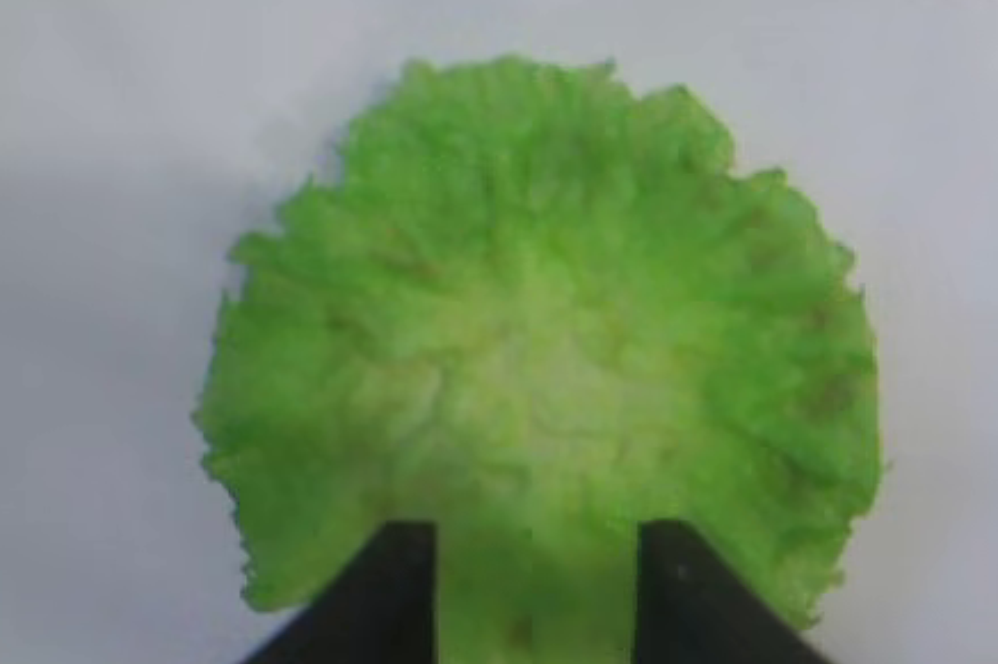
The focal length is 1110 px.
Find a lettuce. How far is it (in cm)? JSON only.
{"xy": [535, 336], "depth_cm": 19.6}
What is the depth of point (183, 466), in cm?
23.3
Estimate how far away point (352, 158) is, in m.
0.194
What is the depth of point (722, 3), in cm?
20.1
